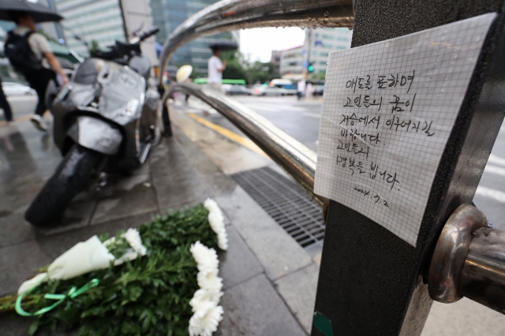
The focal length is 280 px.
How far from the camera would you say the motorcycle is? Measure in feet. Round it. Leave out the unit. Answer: 5
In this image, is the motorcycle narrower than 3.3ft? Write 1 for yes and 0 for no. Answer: 1
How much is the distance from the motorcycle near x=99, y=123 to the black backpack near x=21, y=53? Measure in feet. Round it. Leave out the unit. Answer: 6
